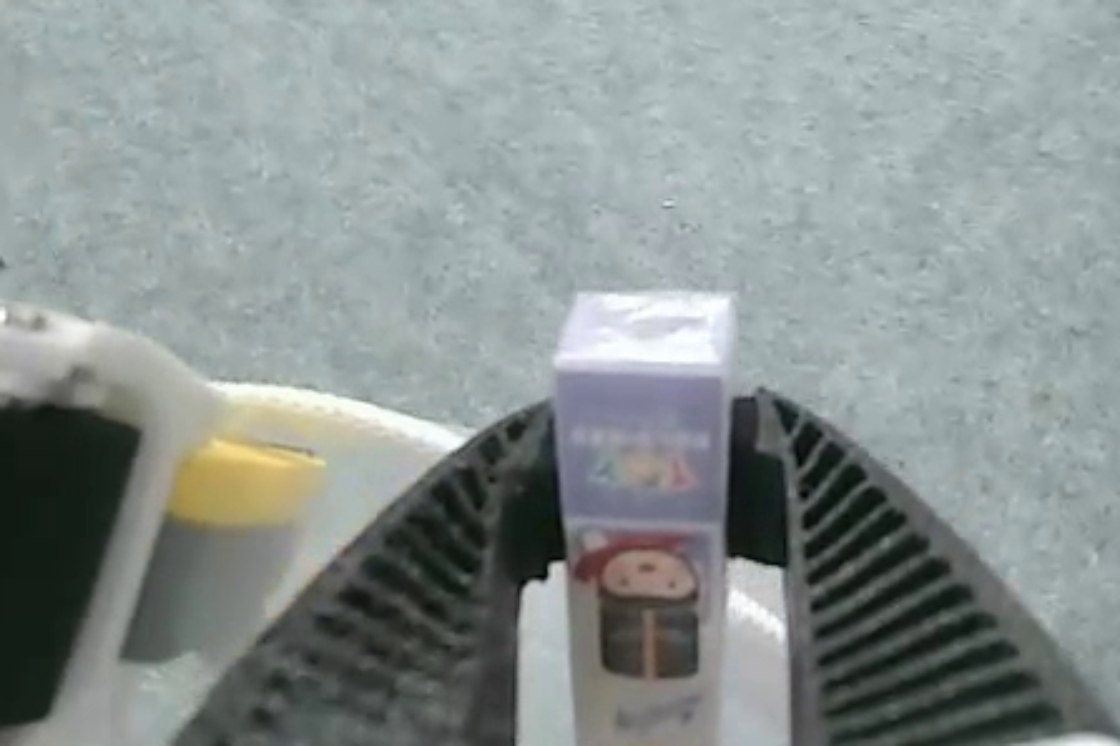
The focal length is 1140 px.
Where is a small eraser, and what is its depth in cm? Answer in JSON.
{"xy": [644, 362], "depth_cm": 11.9}
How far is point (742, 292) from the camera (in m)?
0.399
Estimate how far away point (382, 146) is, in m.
0.445
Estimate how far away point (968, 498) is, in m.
0.351
